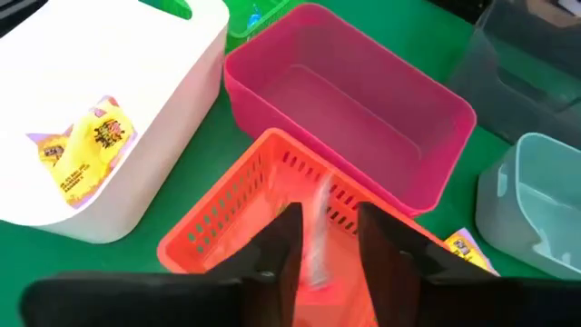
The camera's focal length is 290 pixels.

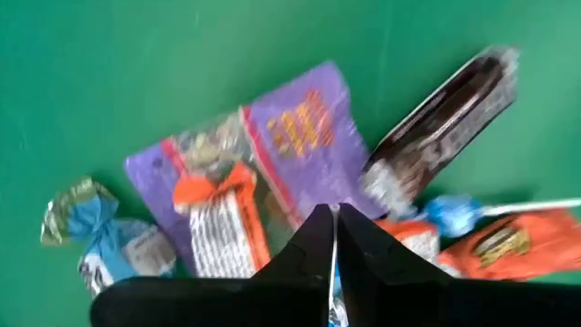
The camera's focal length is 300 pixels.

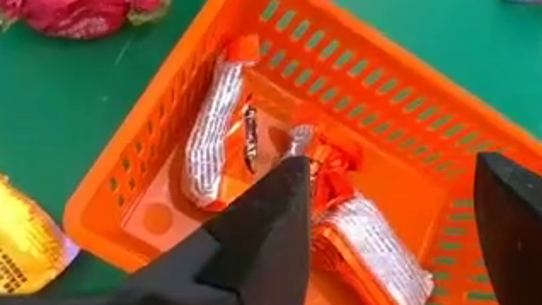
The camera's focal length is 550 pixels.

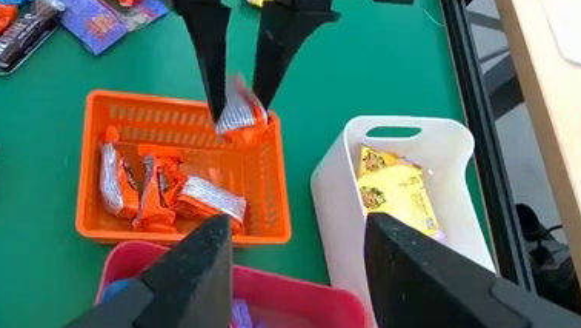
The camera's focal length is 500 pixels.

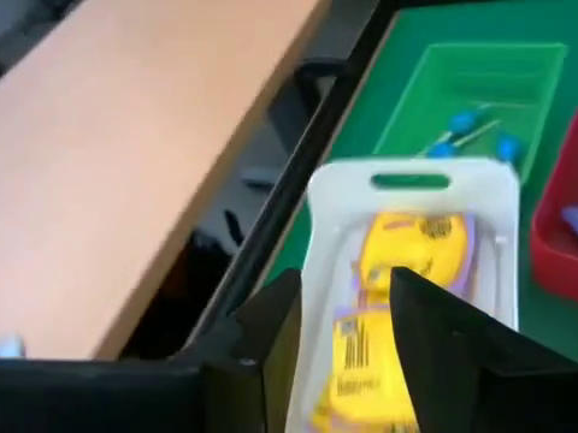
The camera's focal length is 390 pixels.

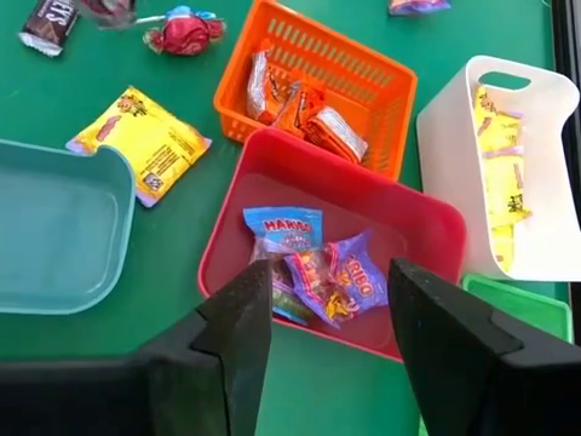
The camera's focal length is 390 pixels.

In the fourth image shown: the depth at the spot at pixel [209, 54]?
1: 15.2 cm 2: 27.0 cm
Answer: 2
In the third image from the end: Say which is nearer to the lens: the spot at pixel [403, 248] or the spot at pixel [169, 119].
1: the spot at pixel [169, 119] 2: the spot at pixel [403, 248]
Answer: 2
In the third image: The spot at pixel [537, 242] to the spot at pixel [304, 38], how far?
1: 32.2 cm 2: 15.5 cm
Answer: 2
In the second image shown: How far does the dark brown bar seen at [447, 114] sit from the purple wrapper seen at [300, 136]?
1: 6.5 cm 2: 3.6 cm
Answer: 1
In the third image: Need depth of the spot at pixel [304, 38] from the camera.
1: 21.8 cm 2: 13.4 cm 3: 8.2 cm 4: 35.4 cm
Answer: 1
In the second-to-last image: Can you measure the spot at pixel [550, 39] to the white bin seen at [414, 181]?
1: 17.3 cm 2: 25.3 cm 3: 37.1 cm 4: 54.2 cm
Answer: 2
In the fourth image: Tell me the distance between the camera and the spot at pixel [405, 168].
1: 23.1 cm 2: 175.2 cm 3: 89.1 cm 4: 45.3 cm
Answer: 4
